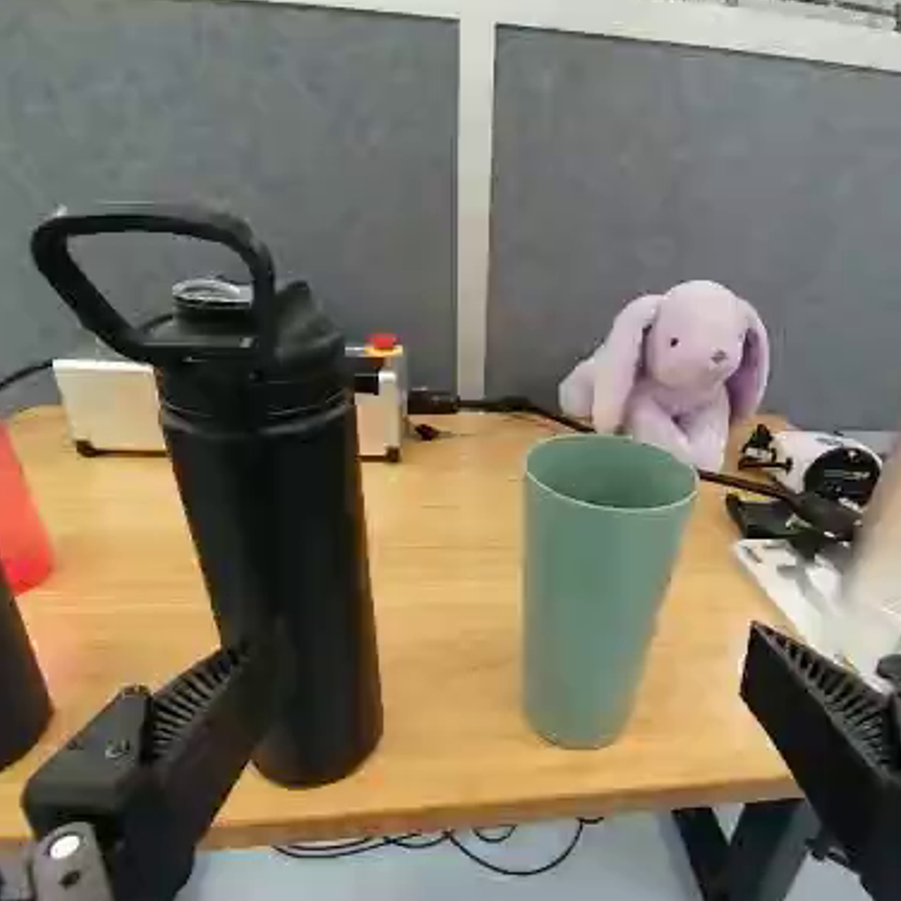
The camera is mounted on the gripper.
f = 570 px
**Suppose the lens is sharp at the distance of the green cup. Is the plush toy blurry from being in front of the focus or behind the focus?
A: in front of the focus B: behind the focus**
B

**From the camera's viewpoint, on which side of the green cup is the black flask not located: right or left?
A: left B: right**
B

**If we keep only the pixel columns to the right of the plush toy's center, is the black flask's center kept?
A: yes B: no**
B

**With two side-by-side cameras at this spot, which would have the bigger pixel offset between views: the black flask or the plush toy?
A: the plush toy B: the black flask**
B

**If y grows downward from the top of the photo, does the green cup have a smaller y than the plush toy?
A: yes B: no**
B

